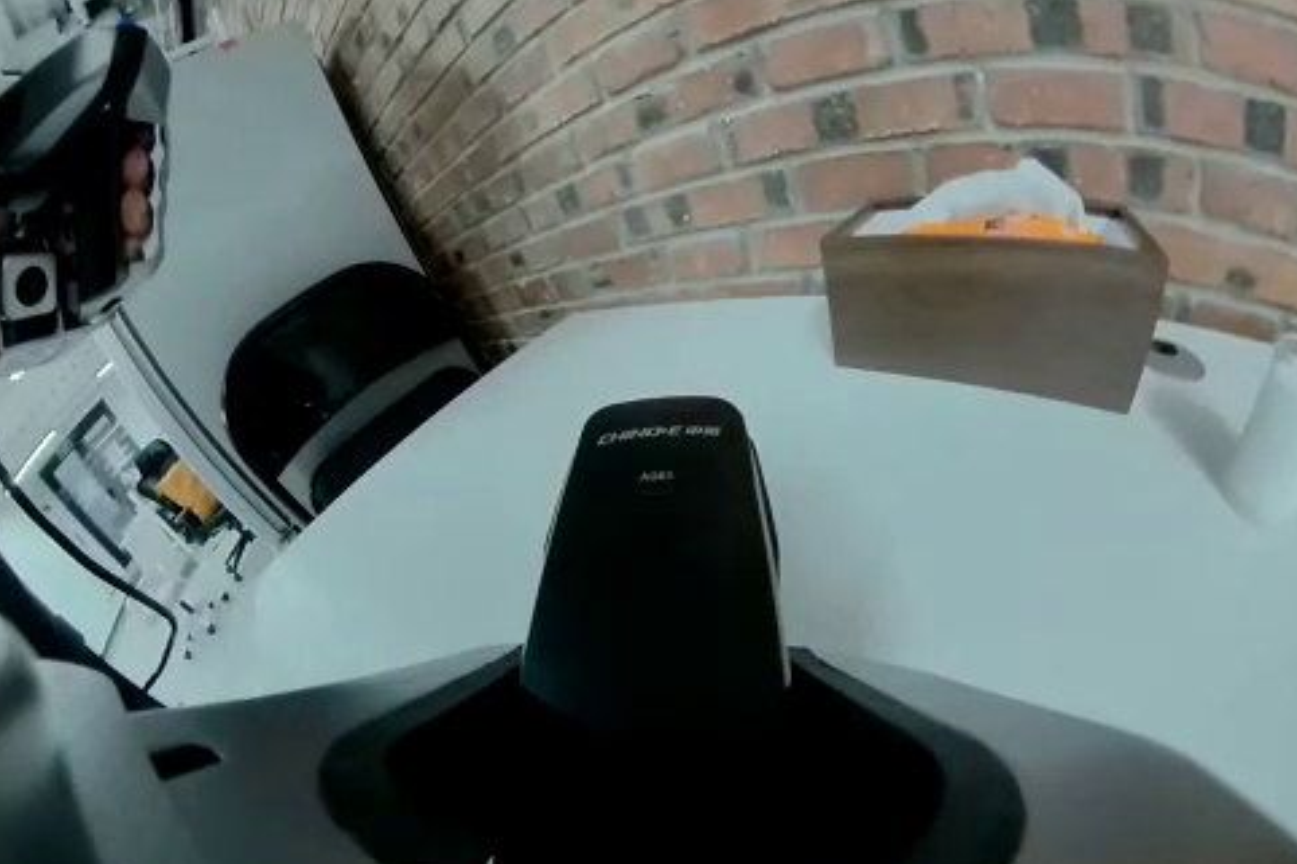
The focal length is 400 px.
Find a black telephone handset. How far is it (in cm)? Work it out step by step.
Position in the image: (655, 547)
Endpoints: (540, 586), (776, 567)
Apparent span = sqrt((776 - 540)^2 + (586 - 567)^2) = 237 px
Actual span: about 6.0 cm
Distance from the camera = focal length * actual span / apparent span = 400 * 6.0 / 237 = 10.1 cm
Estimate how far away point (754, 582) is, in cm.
9.7
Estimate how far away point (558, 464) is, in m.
0.322
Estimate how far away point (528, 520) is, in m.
0.280
